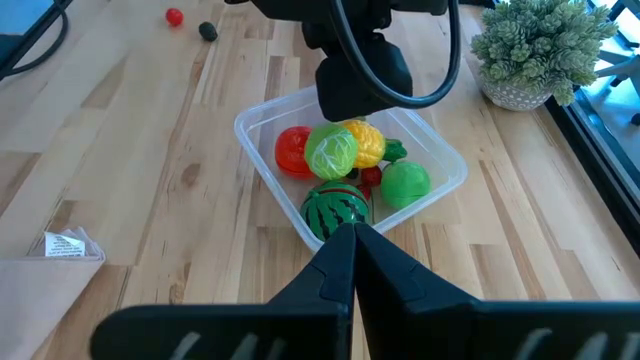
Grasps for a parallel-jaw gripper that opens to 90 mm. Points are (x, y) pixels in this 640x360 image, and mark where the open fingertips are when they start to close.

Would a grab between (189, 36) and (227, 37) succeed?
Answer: Yes

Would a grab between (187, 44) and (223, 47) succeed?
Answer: No

